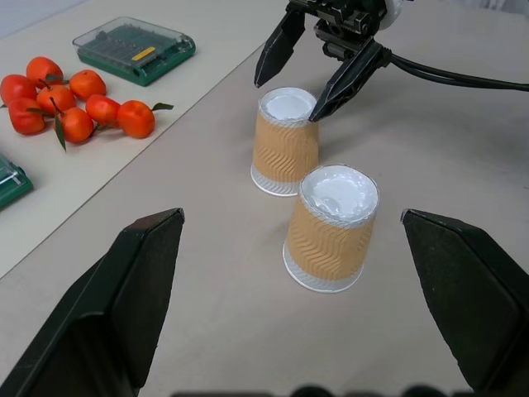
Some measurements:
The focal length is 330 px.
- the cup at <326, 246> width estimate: 6 cm
